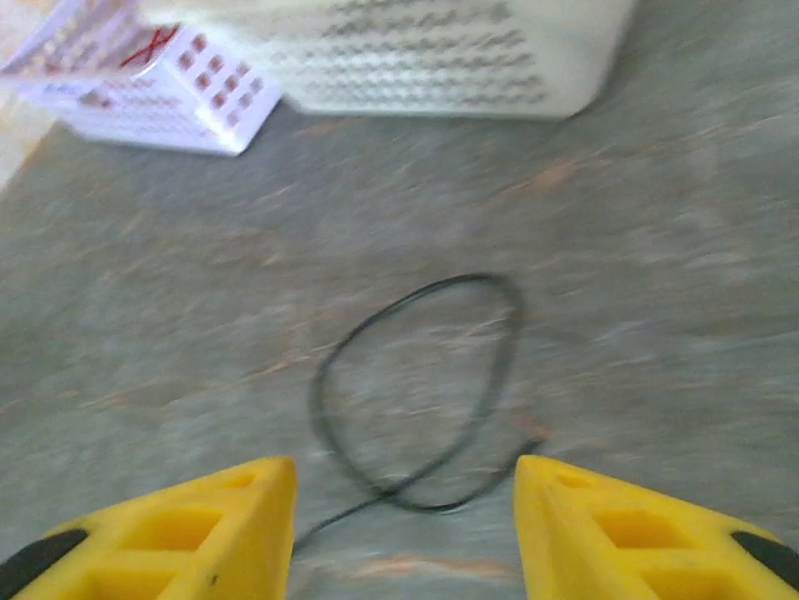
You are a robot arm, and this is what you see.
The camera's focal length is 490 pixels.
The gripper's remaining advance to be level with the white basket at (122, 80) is 24.6 centimeters.
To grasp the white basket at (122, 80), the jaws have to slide left.
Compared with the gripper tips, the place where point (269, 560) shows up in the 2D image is lower.
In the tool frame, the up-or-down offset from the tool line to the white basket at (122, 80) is 6.2 centimeters up.
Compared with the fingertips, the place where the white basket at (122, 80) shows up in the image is higher.
